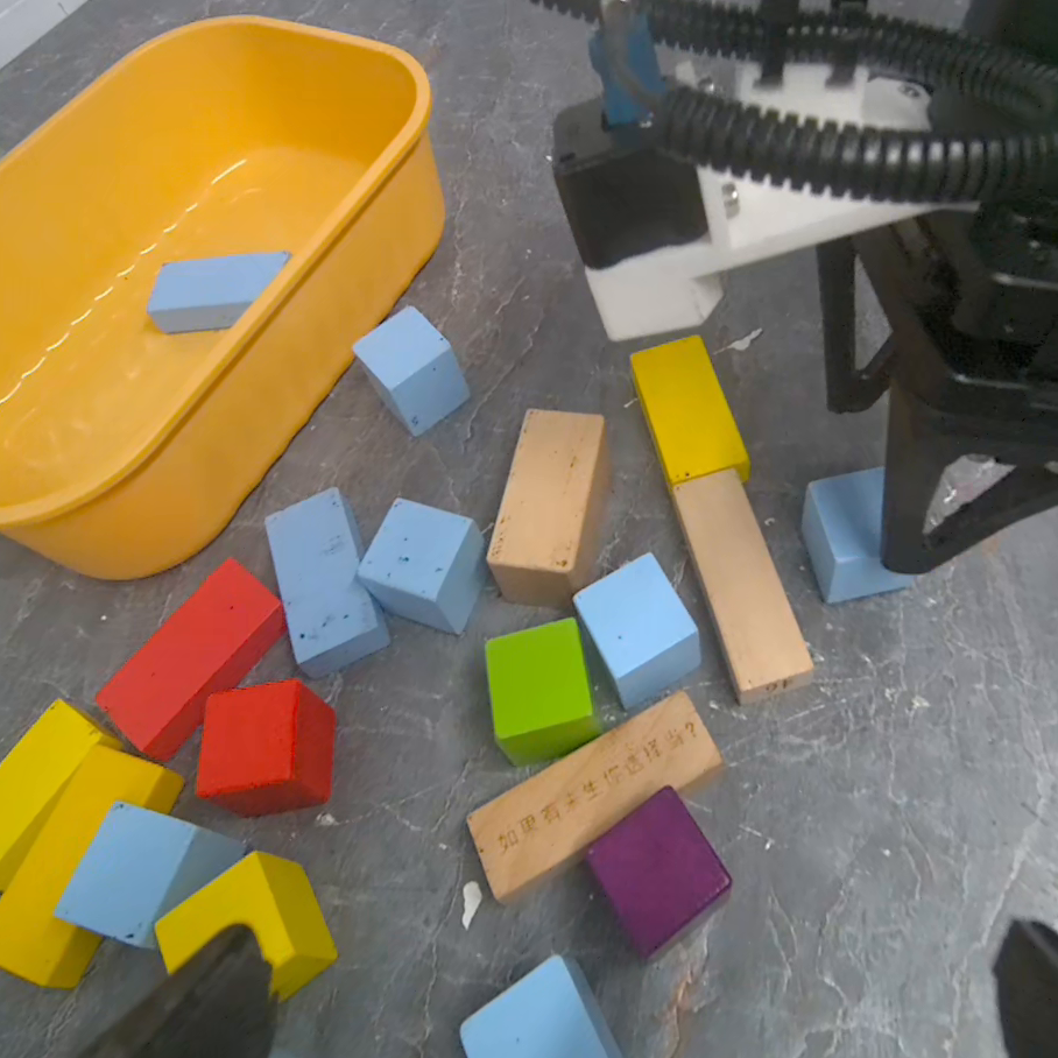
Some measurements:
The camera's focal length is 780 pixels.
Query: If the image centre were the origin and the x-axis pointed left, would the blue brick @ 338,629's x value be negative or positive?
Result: positive
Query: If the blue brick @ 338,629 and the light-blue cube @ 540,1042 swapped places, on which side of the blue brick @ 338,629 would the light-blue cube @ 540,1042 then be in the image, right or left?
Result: left
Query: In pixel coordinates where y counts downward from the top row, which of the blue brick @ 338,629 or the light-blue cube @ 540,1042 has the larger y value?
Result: the light-blue cube
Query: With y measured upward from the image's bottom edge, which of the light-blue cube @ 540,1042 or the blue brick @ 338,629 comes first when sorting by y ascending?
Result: the light-blue cube
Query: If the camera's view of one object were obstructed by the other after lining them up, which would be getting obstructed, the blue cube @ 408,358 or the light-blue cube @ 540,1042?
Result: the blue cube
